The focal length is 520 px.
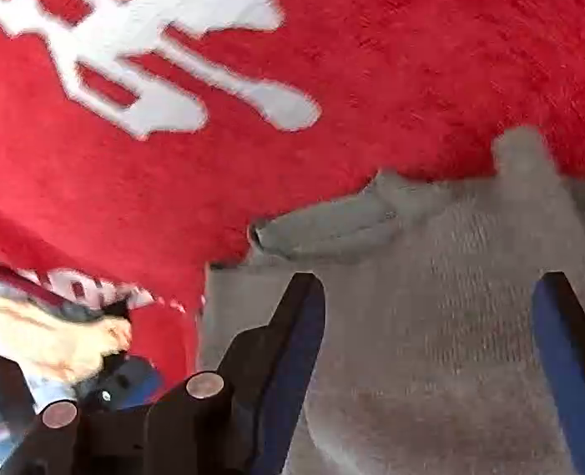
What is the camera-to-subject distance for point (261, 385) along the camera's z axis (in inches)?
3.58

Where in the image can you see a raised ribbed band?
(480,297)

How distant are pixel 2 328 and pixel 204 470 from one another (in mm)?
1173

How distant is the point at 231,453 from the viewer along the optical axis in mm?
79

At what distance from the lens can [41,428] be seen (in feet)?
0.259

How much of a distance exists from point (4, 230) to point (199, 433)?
26.47 inches

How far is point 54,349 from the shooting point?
1036 millimetres

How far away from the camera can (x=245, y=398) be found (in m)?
0.088

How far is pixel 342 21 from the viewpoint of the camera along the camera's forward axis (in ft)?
0.509

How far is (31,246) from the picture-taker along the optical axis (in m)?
0.685

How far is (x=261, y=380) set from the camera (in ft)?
0.302

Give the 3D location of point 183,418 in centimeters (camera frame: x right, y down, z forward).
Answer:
(-1.9, 3.0, 8.2)

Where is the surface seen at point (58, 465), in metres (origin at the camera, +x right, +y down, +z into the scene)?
(-0.040, 0.037, 0.072)

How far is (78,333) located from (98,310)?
73mm
